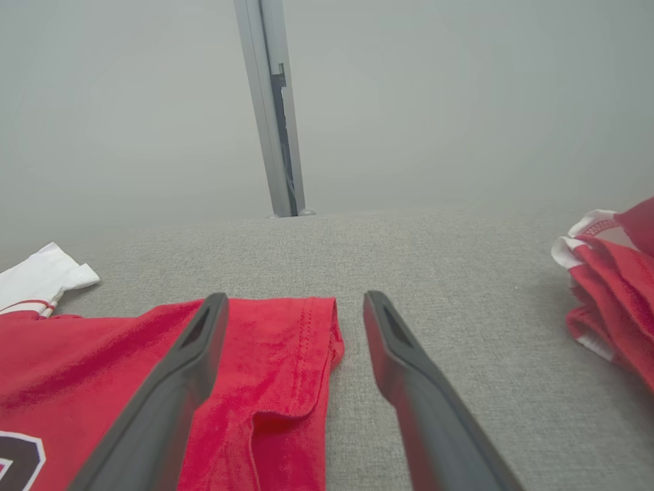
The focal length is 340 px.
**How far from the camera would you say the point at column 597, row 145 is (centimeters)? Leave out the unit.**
63.8

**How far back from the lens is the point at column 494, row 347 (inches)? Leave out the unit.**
8.0

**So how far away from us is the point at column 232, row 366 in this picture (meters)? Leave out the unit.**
0.177

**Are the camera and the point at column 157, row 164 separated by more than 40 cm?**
yes

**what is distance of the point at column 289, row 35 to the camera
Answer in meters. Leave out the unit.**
0.565

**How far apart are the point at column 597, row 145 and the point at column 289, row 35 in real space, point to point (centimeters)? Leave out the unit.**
56.4

